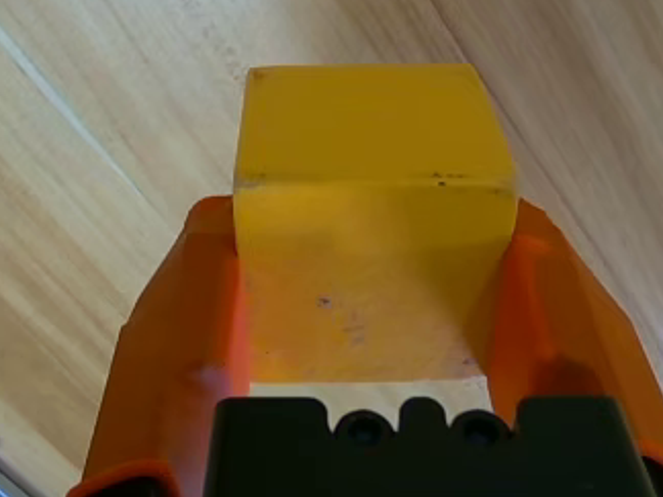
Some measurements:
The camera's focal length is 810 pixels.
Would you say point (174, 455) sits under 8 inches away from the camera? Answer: Yes
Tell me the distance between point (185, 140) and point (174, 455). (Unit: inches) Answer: Roughly 5.2 inches
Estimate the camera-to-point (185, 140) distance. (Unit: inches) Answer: Roughly 8.4 inches
